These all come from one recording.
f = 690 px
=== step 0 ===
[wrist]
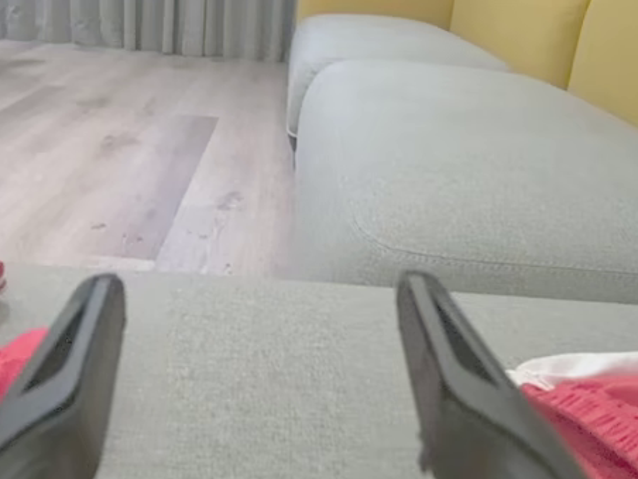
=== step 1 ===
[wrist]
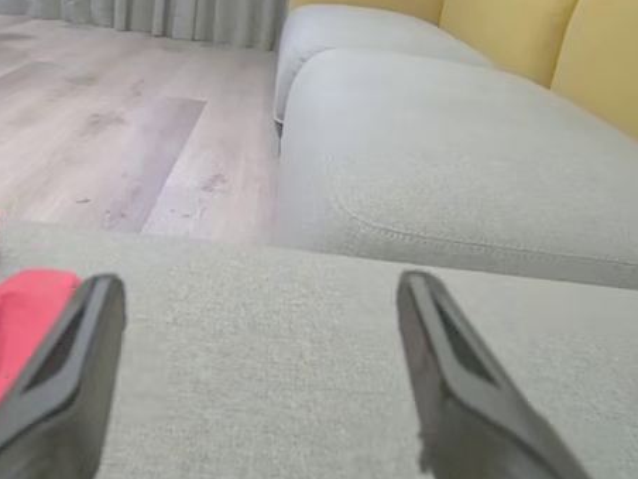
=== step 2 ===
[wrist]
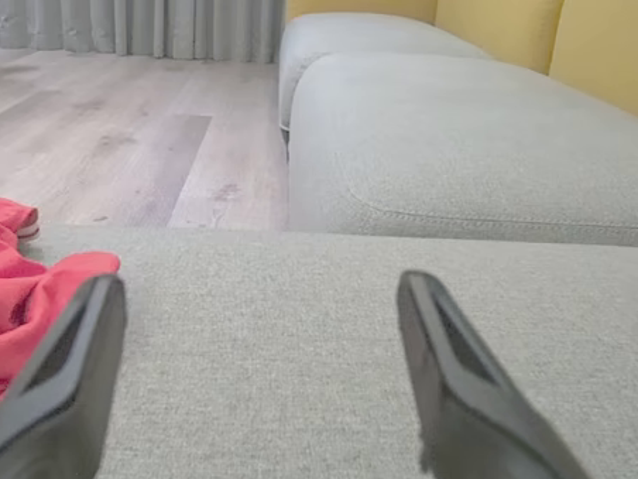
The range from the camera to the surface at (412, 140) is 0.85 m.
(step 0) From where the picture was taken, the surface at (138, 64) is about 3.22 m away.
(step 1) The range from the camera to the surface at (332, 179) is 0.77 m.
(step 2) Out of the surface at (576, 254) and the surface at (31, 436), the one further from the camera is the surface at (576, 254).
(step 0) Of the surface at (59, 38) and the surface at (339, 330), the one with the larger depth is the surface at (59, 38).
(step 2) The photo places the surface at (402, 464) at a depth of 0.27 m.
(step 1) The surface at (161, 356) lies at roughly 0.32 m from the camera.
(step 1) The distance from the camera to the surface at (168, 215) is 1.45 m.
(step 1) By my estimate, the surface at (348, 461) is 0.28 m from the camera.
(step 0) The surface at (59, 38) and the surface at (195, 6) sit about 0.76 m from each other.
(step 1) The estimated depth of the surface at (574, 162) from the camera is 0.87 m.
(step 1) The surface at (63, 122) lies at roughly 1.93 m from the camera.
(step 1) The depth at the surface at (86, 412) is 0.08 m.
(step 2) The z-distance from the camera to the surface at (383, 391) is 0.31 m.
